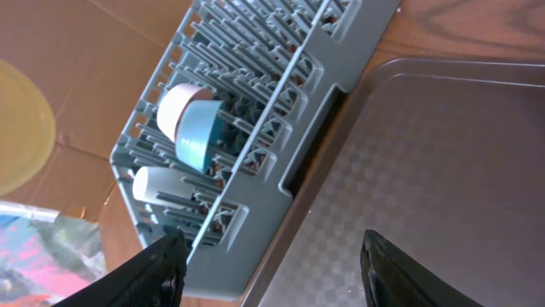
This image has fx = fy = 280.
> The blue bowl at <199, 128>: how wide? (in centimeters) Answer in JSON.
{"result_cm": 5.7}
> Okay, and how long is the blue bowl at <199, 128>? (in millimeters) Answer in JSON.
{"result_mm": 99}
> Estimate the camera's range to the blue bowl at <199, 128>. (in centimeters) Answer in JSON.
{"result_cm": 38.6}
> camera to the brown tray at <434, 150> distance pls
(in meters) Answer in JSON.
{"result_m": 0.264}
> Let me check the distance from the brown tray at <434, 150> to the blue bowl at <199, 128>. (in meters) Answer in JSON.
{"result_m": 0.285}
